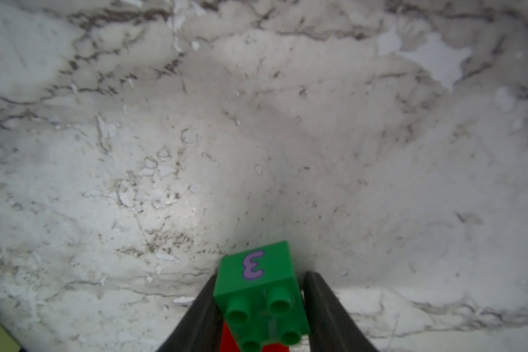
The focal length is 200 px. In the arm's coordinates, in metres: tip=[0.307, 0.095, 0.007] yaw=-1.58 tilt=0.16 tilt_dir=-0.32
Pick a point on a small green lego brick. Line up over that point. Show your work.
Small green lego brick: at (258, 297)
Going straight down, the gripper lands at: (262, 287)
Gap right in the image ~ -0.002 m
Gap up in the image ~ 0.011 m, after correcting for the viewing angle (in raw pixels, the point is below the landing spot)
Image right, in the arm's axes = (cos(yaw), sin(yaw)) = (cos(-1.58), sin(-1.58)) = (-0.009, -1.000)
Image up, in the arm's axes = (-sin(yaw), cos(yaw)) = (1.000, -0.009)
Move = gap right * image right + gap up * image up = -0.002 * (-0.009, -1.000) + 0.011 * (1.000, -0.009) = (0.011, 0.002) m
Target = tip + move = (0.307, 0.095) + (0.011, 0.002) = (0.318, 0.097) m
Length of the move = sqrt(0.011**2 + 0.002**2) = 0.011 m
Lined up already (within 0.02 m)? 0.011 < 0.02, so yes
